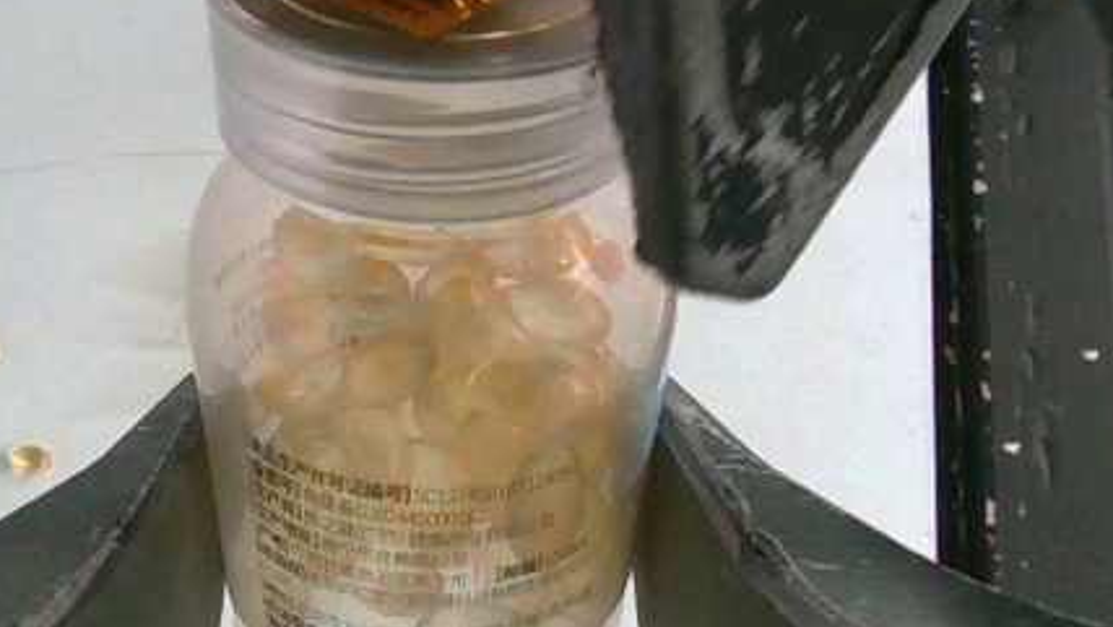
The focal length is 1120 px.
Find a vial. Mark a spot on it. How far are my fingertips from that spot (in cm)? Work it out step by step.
Where the fingertips would meet: at (445, 405), depth ≈ 14.9 cm
Vial: at (430, 313), depth ≈ 9.5 cm
Forward = object depth - fingertip depth = 9.5 - 14.9 = -5.4 cm
Right of the fingertips ≈ -0.1 cm
Down from the fingertips ≈ -1.5 cm
Total distance = √(forward² + right² + down²) = √((-5.4)² + (-0.1)² + (-1.5)²) = 5.6 cm
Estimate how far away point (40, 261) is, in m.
0.388
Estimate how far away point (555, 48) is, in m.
0.085
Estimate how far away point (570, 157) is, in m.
0.090
